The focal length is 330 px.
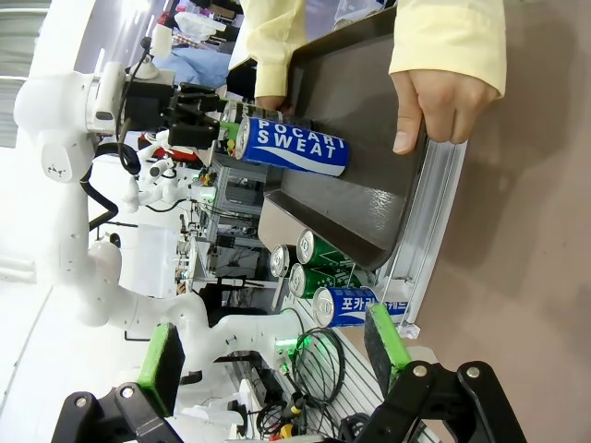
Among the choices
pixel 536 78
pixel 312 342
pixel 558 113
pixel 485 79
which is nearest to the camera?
pixel 485 79

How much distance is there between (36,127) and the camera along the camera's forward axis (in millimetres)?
344

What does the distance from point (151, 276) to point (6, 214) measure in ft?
8.467

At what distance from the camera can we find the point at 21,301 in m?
3.180

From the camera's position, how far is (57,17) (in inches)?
108.80

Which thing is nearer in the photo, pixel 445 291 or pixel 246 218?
pixel 445 291

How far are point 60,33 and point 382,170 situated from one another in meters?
4.597

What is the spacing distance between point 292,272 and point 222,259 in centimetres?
320.6

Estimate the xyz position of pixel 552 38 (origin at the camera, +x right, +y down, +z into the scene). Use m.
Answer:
(0.315, -0.235, 0.271)

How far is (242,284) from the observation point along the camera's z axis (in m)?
3.386

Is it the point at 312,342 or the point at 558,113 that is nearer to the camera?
the point at 558,113

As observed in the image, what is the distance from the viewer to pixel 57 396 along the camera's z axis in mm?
2196

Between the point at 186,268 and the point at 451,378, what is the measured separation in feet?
9.865

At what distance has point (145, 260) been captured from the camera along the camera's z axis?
2.903 meters

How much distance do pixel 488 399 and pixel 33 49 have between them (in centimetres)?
495.8

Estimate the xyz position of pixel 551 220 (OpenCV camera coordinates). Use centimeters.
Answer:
(27.6, -1.0, 28.7)

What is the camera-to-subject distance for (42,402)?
6.718 ft

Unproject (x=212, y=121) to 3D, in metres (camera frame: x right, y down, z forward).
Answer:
(-0.110, -0.143, 0.417)

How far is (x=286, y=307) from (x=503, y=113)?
0.958 meters

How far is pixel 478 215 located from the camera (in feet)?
1.248

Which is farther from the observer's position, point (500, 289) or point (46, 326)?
point (46, 326)

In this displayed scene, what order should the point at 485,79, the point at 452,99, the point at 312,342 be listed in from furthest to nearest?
the point at 312,342 → the point at 452,99 → the point at 485,79

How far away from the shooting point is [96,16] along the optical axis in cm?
324.9
